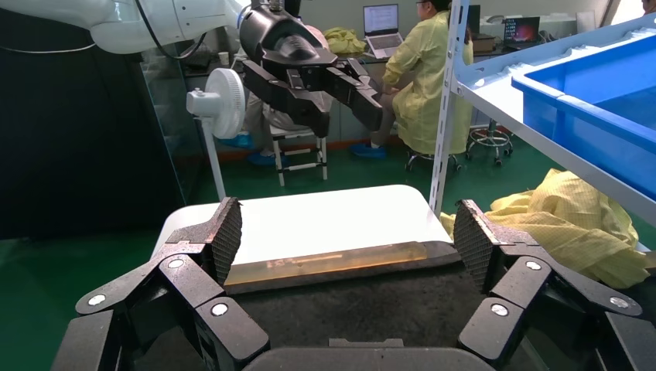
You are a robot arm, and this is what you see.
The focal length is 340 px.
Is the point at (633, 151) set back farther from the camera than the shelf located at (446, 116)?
Nope

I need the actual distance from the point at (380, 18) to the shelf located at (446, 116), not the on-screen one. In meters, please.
~2.175 m

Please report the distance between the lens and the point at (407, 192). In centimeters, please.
Around 79.5 cm.

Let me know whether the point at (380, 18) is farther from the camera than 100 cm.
Yep

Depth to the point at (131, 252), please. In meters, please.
The point at (131, 252) sits about 1.868 m away.

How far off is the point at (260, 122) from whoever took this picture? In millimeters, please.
It's about 2341 mm away.

